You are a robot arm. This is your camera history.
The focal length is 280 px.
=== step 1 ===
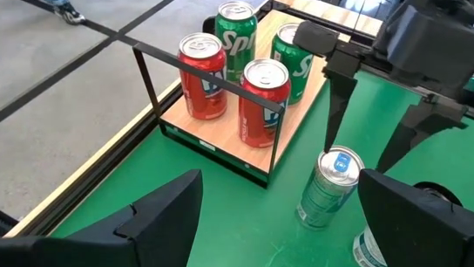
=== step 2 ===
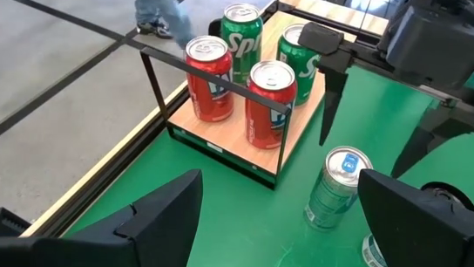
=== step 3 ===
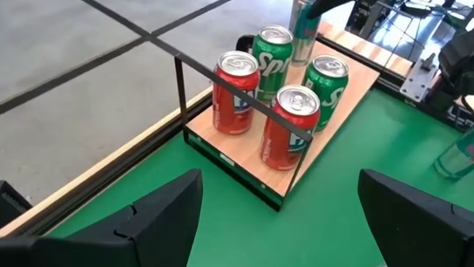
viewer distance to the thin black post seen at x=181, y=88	416 millimetres
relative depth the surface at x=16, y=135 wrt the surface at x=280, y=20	-1183 millimetres
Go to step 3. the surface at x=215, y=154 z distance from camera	470 millimetres
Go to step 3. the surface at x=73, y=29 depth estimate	2241 millimetres
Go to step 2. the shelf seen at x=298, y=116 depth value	470 millimetres
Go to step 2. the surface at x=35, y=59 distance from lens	2066 millimetres
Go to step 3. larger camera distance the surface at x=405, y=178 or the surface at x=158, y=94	The surface at x=158, y=94
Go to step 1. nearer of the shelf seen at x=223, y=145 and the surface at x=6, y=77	The shelf seen at x=223, y=145
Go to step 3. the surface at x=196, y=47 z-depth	2248 millimetres
